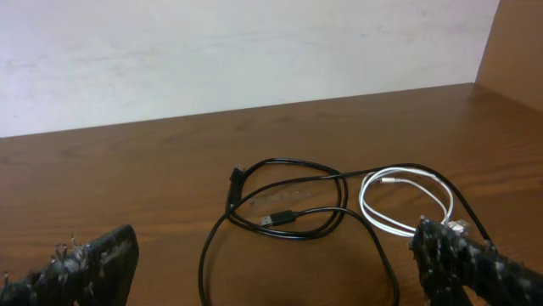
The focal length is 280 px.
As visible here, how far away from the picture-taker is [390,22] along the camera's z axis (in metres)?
0.553

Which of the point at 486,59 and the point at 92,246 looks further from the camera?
the point at 486,59

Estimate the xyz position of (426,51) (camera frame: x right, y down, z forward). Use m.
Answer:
(0.342, -0.217, 0.592)

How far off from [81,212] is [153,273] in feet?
0.537

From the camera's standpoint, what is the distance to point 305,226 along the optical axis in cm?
31.6

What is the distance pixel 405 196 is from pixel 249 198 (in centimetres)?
19.8

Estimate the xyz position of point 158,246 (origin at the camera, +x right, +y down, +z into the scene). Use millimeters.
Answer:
(-124, 106, 307)

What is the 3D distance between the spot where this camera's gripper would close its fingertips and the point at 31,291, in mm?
62

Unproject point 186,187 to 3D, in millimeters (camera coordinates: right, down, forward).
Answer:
(-118, 51, 393)

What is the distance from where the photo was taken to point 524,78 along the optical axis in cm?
52.4

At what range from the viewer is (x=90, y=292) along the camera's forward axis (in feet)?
0.236

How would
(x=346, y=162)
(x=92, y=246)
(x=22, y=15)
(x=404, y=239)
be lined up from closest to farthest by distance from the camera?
(x=92, y=246)
(x=404, y=239)
(x=346, y=162)
(x=22, y=15)

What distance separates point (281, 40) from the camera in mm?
548

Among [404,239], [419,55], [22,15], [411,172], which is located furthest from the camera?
[419,55]

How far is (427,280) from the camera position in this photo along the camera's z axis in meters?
0.087

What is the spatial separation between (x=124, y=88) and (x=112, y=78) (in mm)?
28

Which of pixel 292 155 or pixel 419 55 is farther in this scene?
pixel 419 55

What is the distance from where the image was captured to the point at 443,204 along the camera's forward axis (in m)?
0.324

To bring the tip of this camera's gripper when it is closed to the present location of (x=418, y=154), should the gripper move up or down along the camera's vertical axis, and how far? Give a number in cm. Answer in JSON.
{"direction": "up", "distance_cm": 3.1}

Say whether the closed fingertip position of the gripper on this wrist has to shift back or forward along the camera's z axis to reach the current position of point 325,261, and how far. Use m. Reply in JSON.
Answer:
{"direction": "forward", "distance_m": 0.180}

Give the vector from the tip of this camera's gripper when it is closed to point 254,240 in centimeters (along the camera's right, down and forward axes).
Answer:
(-1.5, 6.3, 21.0)

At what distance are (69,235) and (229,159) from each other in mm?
231

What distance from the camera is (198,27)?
52.1 cm

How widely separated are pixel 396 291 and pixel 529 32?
1.892ft

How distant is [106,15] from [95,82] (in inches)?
5.31

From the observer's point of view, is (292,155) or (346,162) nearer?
(346,162)

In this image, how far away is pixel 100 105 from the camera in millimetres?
580
